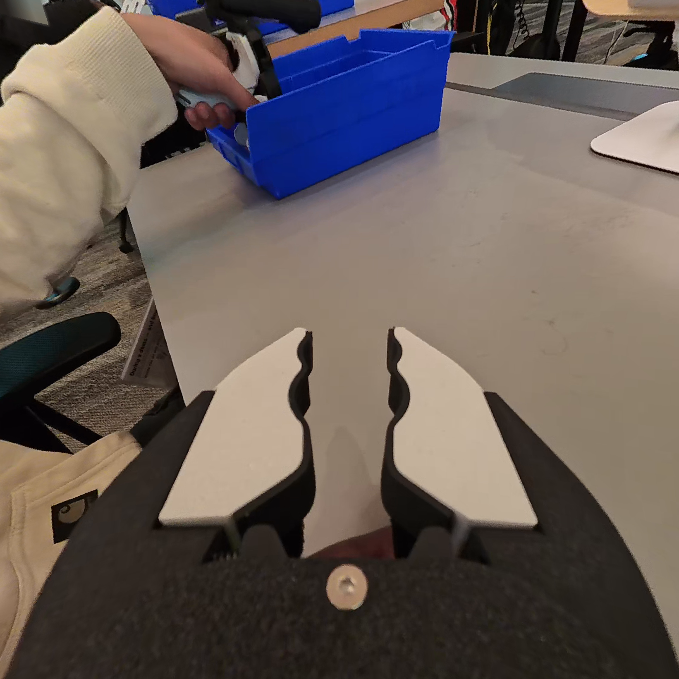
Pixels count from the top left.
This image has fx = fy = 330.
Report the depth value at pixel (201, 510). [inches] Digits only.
2.5
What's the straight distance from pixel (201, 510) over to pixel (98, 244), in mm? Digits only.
2753
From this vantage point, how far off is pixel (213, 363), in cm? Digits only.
26.8
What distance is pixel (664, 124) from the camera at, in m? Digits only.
0.378
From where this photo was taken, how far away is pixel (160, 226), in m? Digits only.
0.454
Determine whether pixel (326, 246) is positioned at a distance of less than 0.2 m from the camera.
No.
